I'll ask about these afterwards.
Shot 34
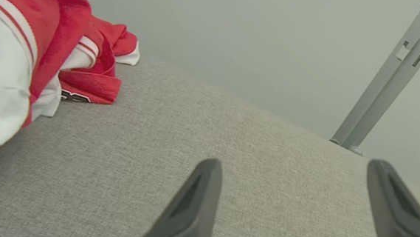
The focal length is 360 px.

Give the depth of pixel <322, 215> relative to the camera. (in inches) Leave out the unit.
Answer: 12.7
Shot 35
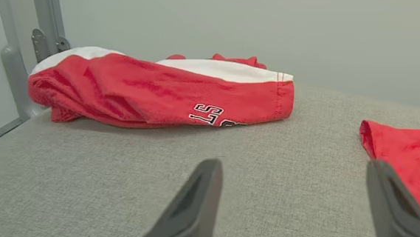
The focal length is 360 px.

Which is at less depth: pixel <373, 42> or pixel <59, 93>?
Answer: pixel <59, 93>
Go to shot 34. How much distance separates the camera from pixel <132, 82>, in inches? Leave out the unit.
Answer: 15.6
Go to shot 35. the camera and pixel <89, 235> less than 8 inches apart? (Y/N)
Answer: N.
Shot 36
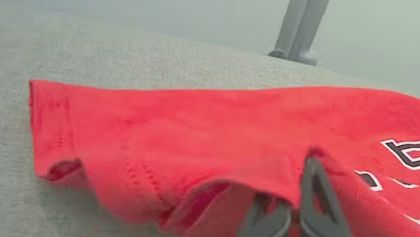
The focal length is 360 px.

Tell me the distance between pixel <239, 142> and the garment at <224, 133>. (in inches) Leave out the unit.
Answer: 0.5
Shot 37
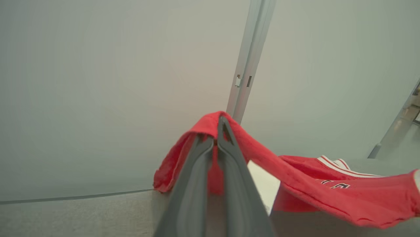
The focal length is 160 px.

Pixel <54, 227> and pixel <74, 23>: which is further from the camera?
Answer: pixel <74, 23>
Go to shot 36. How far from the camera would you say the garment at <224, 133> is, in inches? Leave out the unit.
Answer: 8.7
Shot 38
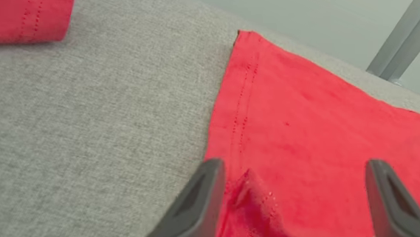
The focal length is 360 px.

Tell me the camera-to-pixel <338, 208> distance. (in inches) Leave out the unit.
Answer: 6.4
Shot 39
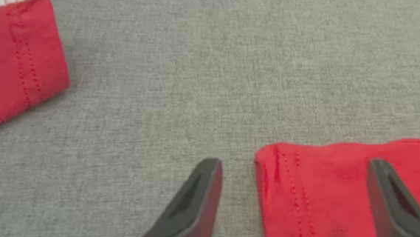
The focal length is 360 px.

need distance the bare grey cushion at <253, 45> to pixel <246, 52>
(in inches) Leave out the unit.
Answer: 0.3
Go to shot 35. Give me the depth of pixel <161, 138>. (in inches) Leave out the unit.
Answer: 13.5
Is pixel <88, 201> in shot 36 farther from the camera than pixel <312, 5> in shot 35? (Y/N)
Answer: N.
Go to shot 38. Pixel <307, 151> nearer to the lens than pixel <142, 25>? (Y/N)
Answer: Y.
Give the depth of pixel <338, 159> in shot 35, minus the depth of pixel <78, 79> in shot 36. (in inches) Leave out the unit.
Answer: 1.9
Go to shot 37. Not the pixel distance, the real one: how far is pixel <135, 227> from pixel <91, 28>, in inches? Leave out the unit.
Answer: 13.2
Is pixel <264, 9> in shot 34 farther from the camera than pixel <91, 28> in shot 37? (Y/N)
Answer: Y.
